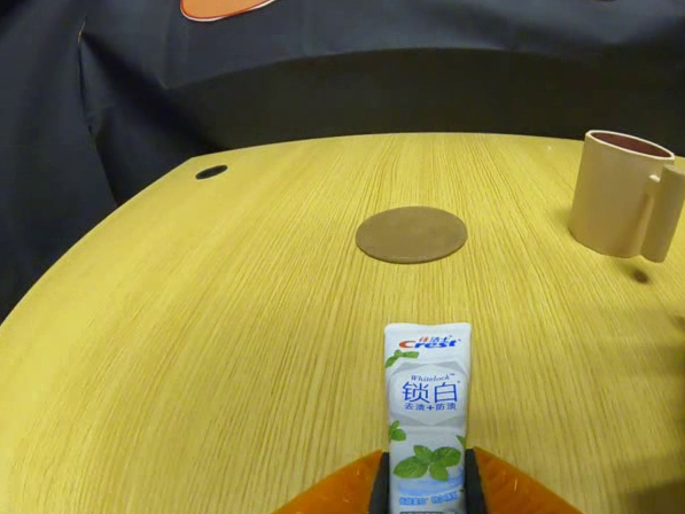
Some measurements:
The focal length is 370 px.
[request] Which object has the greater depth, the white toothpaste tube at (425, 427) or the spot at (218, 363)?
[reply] spot at (218, 363)
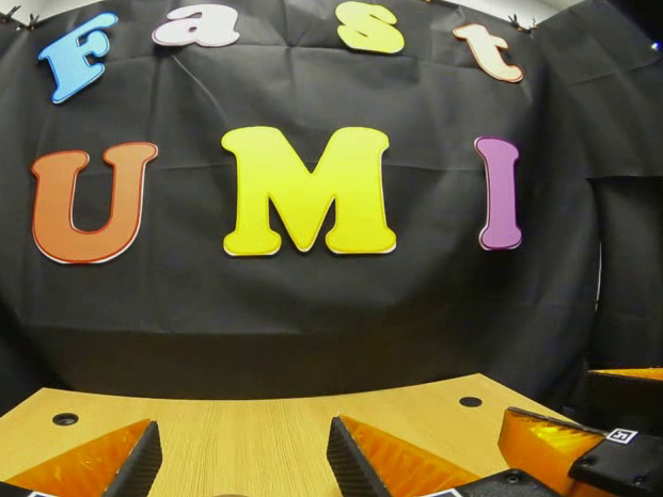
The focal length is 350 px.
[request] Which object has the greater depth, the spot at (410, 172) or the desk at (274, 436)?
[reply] spot at (410, 172)
